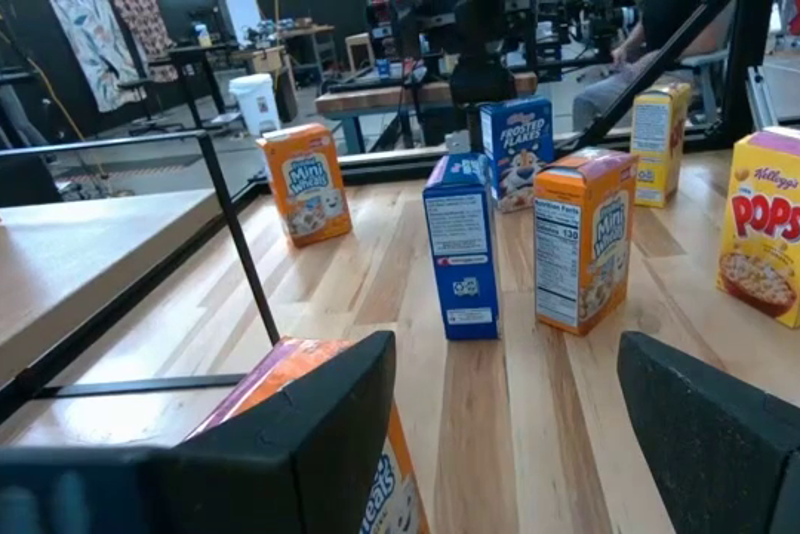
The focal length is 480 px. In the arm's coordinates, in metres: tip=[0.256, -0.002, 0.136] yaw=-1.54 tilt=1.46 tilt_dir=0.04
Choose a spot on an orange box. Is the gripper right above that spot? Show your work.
Orange box: pixel (399, 482)
Where the gripper would land: below the picture
Offset right in the picture: about -0.051 m
Offset up in the picture: about 0.046 m
Picture right, in the arm's axes = (cos(yaw), sin(yaw)) = (cos(-1.54), sin(-1.54)) = (0.031, -1.000)
Picture up, in the arm's axes = (-sin(yaw), cos(yaw)) = (1.000, 0.031)
Move = offset right * picture right + offset up * picture up = -0.051 * (0.031, -1.000) + 0.046 * (1.000, 0.031) = (0.044, 0.052) m
Goal = tip + move = (0.256, -0.002) + (0.044, 0.052) = (0.300, 0.050) m
Distance to move = sqrt(0.044^2 + 0.052^2) = 0.068 m
Lined up (within 0.02 m)? 0.068 >= 0.02, so no
